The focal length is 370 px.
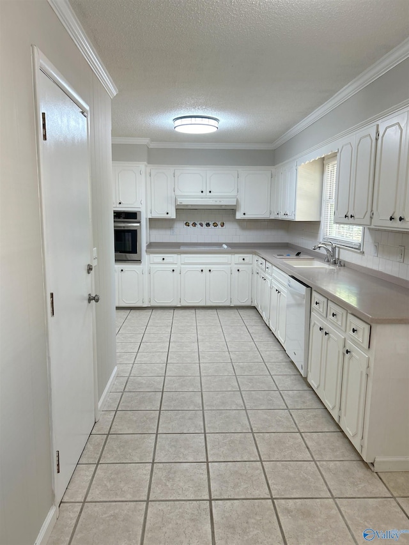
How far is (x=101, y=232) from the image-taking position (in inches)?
111

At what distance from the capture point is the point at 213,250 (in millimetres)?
5578

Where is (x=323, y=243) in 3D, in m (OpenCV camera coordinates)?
(1.36, -0.34, 4.21)

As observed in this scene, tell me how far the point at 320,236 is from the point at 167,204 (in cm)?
237

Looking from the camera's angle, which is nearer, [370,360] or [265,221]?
[370,360]

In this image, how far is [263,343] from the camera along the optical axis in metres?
4.28

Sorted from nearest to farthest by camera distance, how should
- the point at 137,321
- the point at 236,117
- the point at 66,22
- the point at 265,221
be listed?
the point at 66,22 < the point at 236,117 < the point at 137,321 < the point at 265,221

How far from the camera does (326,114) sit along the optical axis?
370 centimetres

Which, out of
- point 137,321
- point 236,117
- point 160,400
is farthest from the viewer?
point 137,321

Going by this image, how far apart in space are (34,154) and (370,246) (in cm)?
285

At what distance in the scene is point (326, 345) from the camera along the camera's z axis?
2.72 metres

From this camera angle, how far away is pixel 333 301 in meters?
2.59

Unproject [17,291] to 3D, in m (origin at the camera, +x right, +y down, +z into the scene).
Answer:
(-0.69, 0.07, 1.37)

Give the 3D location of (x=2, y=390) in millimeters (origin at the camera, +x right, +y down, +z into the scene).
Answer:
(-678, 396, 1244)

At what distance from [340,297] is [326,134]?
2.01m

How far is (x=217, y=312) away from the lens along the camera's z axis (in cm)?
561

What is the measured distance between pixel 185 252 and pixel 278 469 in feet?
12.3

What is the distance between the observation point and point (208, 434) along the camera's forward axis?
252 centimetres

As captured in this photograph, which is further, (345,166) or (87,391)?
(345,166)

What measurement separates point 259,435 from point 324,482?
21.2 inches

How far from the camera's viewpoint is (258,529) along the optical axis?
1755 mm

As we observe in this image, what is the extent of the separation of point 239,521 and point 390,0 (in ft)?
8.92
